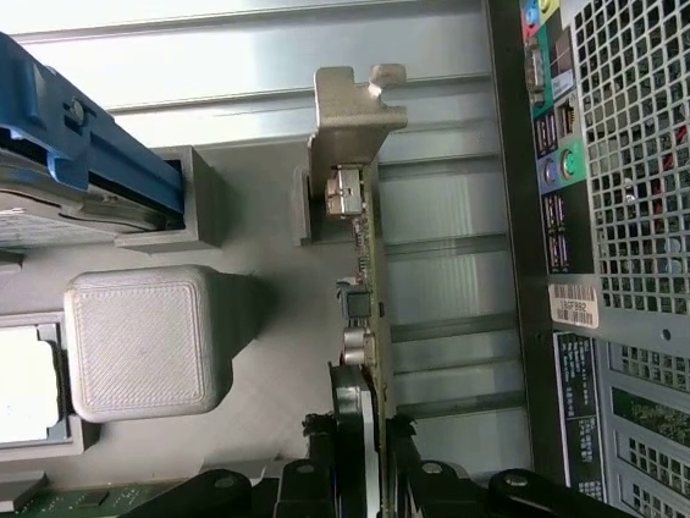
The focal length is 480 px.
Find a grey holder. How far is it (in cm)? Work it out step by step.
Position in the image: (156, 334)
Edges: (160, 267), (172, 415)
Apparent size = √((172 - 160)² + (415 - 267)²) = 148 px
True size ≈ 2.8 cm
Distance = focal length · true size / apparent size = 480 · 2.8 / 148 = 9.1 cm
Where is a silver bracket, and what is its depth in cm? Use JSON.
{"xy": [357, 122], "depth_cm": 11.4}
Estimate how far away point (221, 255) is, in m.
0.231
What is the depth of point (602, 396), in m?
0.224
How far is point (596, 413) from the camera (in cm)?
22.4
